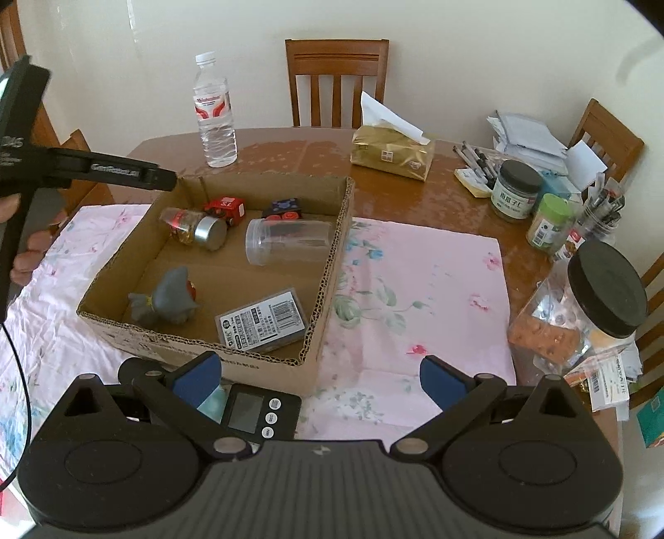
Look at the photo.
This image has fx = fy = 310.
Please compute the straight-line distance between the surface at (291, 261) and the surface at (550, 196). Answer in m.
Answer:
Best guess: 0.372 meters.
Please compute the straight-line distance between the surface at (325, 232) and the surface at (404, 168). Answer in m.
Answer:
Best guess: 0.243 meters.
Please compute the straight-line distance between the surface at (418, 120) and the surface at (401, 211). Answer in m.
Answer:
Best guess: 0.956 meters.
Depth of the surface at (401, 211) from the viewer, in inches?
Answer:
Roughly 16.9 inches.
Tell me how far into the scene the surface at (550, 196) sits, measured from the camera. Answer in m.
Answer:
0.337 meters.
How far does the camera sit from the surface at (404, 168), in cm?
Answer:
The depth is 46.5 centimeters.
